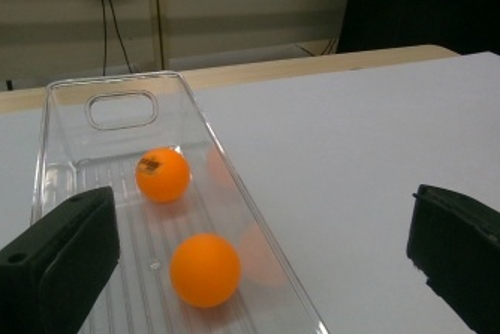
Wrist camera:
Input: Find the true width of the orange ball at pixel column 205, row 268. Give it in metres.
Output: 0.039
